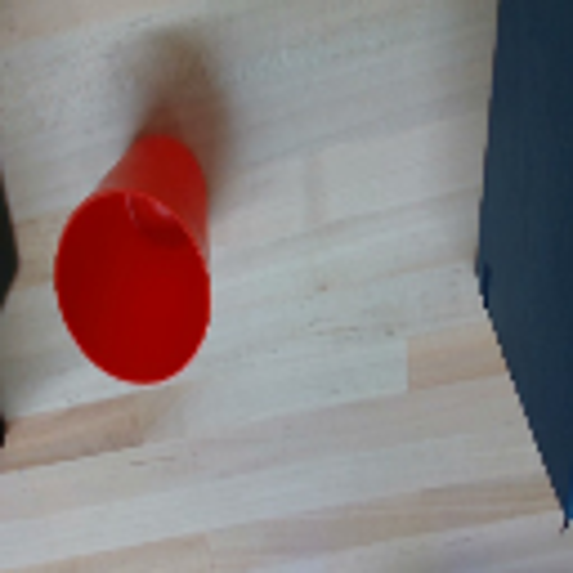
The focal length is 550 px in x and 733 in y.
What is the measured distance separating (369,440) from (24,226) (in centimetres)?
25.7

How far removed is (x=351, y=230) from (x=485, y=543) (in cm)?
24.8

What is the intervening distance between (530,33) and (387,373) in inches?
7.67

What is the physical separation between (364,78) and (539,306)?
0.429 feet

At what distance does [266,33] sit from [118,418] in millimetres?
223

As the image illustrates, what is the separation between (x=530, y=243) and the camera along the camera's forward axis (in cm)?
25.6

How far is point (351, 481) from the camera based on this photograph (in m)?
0.42

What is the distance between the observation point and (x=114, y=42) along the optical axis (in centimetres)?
29.1

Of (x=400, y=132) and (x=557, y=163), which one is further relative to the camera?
(x=400, y=132)

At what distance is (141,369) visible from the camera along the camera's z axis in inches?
9.95

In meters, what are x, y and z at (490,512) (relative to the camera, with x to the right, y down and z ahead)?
(0.161, 0.135, 0.443)

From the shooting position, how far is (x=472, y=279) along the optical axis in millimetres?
362

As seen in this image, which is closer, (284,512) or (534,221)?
(534,221)

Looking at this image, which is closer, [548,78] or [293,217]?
[548,78]

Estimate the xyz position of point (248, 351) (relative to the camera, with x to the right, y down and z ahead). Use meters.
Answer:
(-0.026, 0.034, 0.373)

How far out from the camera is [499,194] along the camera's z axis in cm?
30.0

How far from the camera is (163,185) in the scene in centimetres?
24.3

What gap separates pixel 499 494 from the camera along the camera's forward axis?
1.429 ft

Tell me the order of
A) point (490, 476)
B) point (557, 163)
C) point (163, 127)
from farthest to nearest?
1. point (490, 476)
2. point (163, 127)
3. point (557, 163)

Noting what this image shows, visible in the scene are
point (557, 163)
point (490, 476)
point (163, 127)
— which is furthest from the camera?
point (490, 476)

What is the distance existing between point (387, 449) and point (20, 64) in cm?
30.5

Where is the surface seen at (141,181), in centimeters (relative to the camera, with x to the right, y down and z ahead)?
(-6.2, -3.3, 23.4)

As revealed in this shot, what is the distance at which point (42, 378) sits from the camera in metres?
0.38
